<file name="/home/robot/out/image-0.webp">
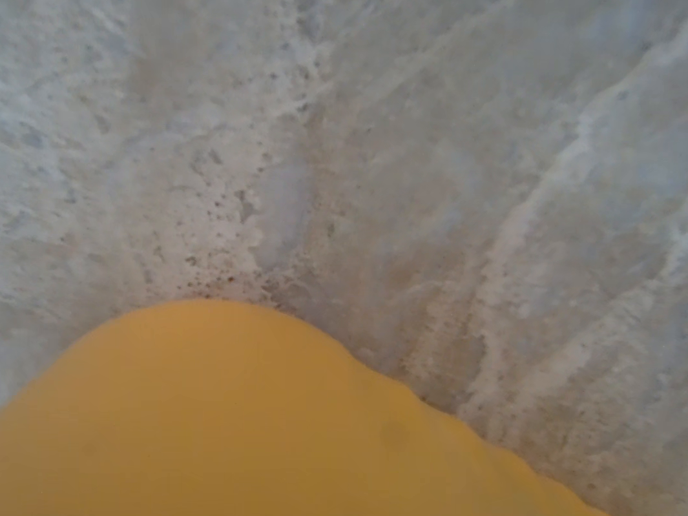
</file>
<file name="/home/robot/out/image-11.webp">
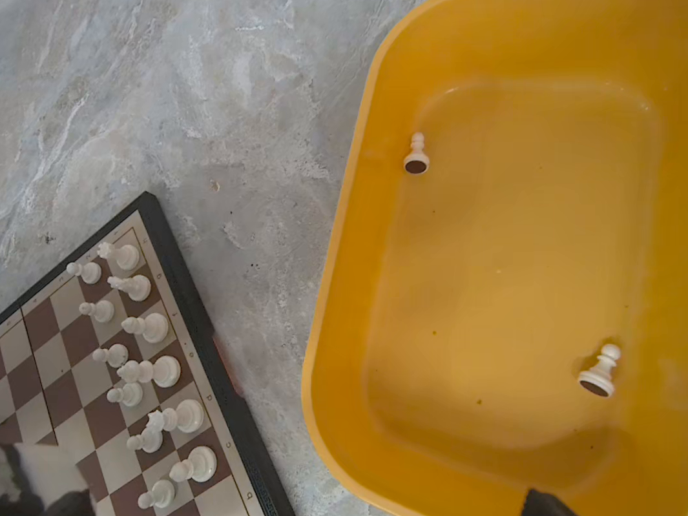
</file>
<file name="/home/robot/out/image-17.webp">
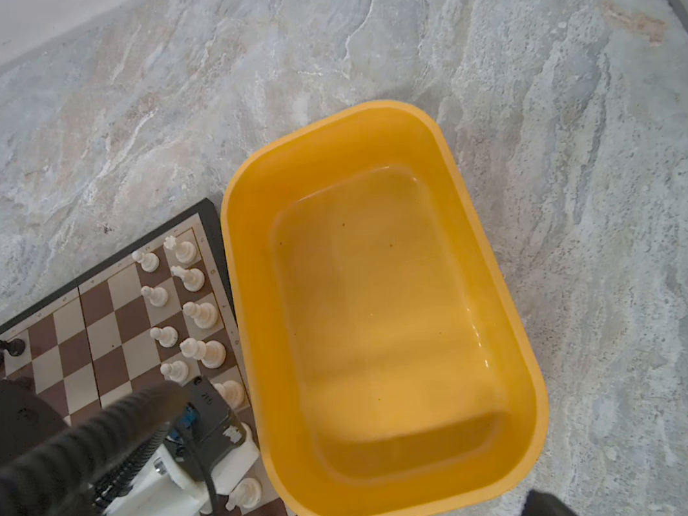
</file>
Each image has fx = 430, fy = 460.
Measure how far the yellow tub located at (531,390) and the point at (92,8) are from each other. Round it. 64 cm
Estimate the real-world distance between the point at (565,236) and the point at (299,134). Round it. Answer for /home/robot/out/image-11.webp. 19 cm
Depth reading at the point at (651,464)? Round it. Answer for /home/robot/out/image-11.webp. 21 cm
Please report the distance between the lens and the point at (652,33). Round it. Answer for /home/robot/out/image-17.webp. 36 cm
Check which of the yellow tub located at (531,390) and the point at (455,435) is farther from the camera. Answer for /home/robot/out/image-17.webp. the point at (455,435)
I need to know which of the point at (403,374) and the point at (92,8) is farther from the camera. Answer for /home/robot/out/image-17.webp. the point at (92,8)
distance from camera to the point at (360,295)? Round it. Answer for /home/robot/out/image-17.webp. 34 cm
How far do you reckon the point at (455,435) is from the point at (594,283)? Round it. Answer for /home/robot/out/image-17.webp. 14 cm
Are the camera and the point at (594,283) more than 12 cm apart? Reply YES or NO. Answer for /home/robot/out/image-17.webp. YES
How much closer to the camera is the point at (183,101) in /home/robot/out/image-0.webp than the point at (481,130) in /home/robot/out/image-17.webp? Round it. 29 cm
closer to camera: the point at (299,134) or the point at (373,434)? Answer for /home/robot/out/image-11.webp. the point at (373,434)
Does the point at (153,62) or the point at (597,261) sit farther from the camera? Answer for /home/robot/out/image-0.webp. the point at (597,261)
